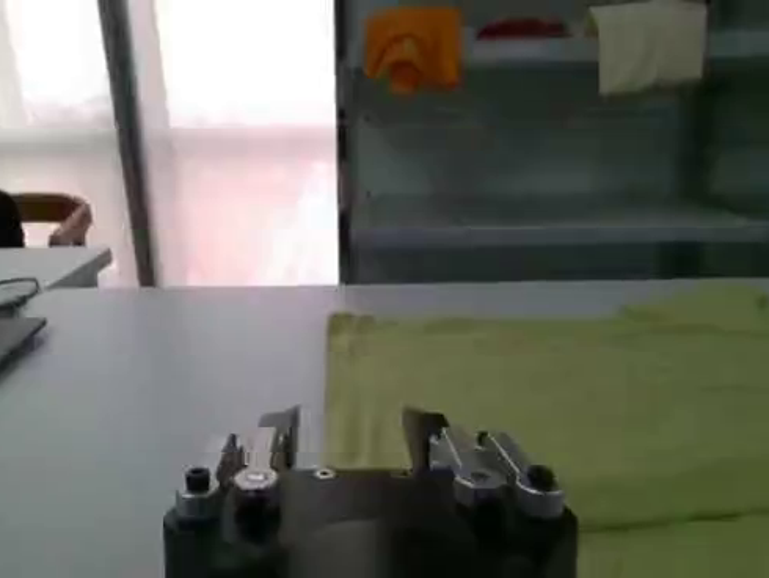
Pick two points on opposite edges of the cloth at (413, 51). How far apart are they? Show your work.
True span ≈ 18.0 cm
Opposite edges: (366, 51), (460, 51)
Span in pixels = 460 − 366 = 94 px
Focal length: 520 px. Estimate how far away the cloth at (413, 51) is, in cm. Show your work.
Depth = focal length × true span ÷ span in pixels = 520 × 18.0 ÷ 94 = 99.6 cm
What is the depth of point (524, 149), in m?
1.400
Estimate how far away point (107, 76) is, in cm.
161.0
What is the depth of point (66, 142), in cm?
170.6
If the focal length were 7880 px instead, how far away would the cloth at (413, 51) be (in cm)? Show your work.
Depth = focal length × true span ÷ span in pixels = 7880 × 18.0 ÷ 94 = 1508.9 cm
